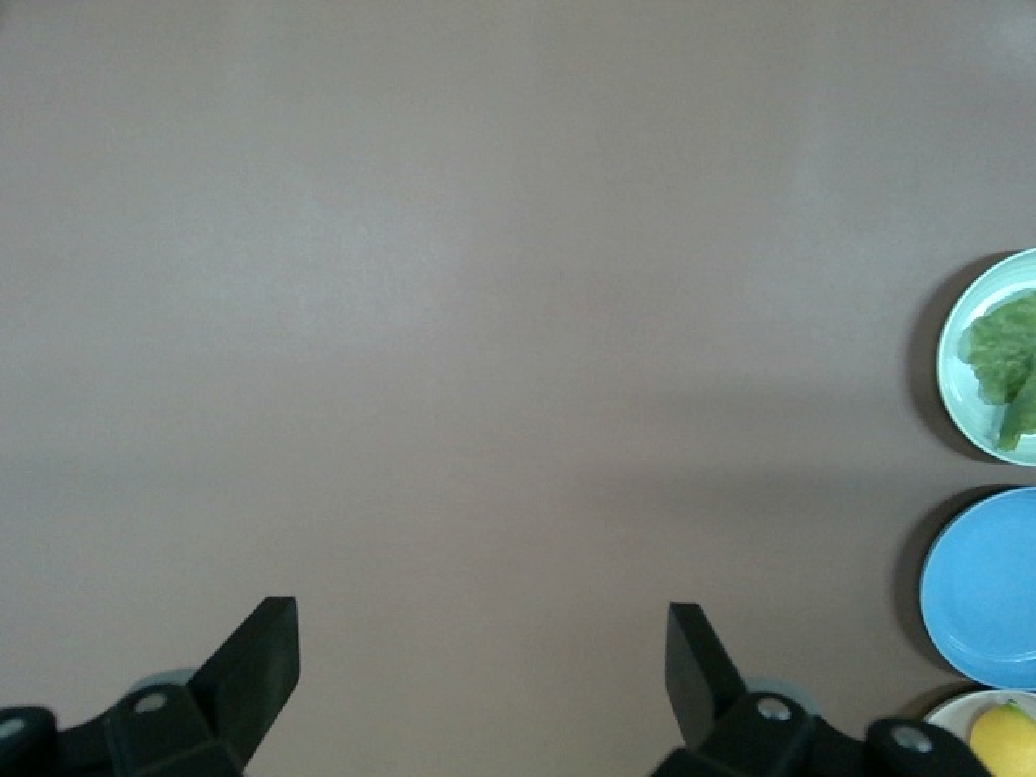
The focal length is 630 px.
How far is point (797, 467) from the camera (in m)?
0.601
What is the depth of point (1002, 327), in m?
0.569
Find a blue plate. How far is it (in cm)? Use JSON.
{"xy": [980, 567], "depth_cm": 59.9}
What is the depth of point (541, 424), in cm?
60.2
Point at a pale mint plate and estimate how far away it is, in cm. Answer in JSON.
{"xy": [1009, 279], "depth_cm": 56.5}
